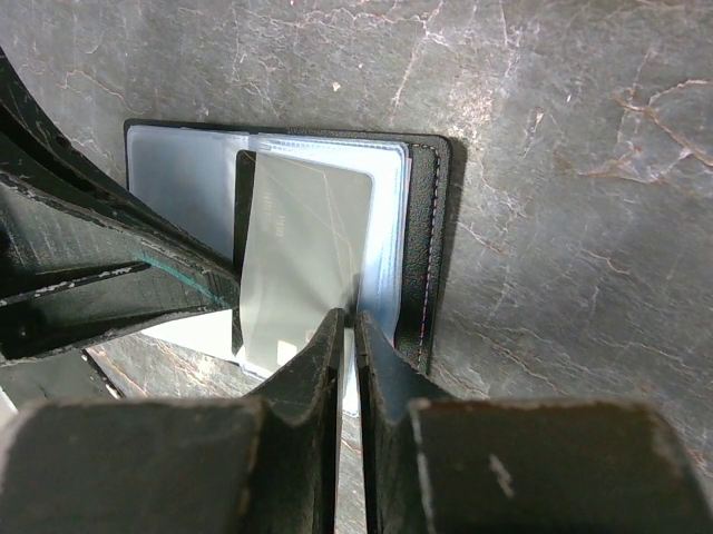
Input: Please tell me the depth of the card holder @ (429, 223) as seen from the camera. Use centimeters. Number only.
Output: 13.2
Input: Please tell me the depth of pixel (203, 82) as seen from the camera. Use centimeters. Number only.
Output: 17.6
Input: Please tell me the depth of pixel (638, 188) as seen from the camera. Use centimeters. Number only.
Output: 10.8
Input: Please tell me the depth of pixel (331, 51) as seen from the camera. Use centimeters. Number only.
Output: 14.4
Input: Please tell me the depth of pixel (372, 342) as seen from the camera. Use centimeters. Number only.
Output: 11.1
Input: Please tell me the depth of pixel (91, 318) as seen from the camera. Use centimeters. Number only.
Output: 15.6
